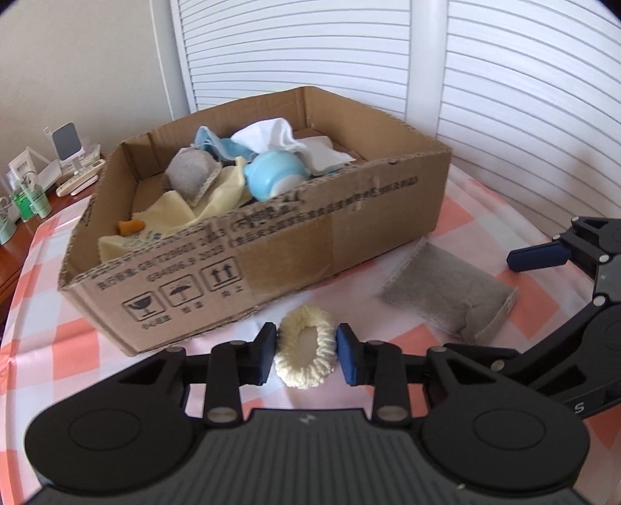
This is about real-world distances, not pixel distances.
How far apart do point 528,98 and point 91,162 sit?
859mm

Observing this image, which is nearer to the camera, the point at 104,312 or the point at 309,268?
the point at 104,312

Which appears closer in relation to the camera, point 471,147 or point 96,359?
point 96,359

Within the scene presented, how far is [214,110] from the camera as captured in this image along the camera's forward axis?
0.990ft

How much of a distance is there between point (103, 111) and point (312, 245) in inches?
34.57

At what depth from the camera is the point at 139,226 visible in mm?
220

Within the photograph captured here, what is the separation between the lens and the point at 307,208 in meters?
0.145

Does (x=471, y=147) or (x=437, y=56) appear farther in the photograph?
(x=471, y=147)

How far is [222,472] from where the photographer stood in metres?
0.040

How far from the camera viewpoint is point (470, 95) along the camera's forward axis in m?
0.282

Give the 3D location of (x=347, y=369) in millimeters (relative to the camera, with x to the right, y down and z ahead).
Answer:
(15, 42, 105)

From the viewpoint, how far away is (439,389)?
71mm

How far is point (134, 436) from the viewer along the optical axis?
0.044 metres

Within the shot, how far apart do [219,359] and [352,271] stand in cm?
13.4

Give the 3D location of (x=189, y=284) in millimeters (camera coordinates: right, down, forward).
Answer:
(-62, 13, 143)

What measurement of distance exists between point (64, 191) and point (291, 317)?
620 mm

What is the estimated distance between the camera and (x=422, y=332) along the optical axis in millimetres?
167

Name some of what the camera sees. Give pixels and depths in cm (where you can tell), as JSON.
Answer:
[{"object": "nightstand", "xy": [29, 234]}, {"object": "blue plush toy", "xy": [276, 175], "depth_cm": 20.1}, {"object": "cardboard box", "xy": [330, 233], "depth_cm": 16.4}, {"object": "cream knitted ring", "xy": [306, 347]}]
